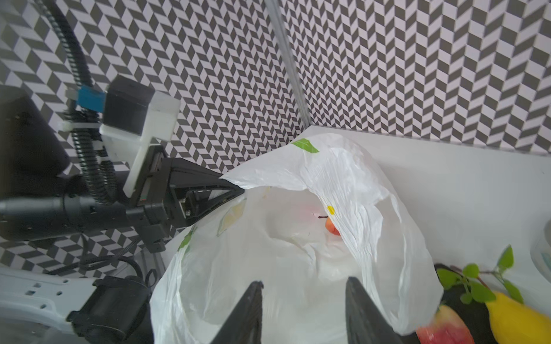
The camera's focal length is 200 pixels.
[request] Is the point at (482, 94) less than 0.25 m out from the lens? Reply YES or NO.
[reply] NO.
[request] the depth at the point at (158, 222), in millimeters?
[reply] 195 mm.
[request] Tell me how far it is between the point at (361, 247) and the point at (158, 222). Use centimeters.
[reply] 19.9 cm.
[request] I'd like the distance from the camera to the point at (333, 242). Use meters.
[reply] 0.380 m.
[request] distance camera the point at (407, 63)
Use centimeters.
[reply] 47.5 cm.
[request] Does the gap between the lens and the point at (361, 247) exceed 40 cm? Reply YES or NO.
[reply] NO.
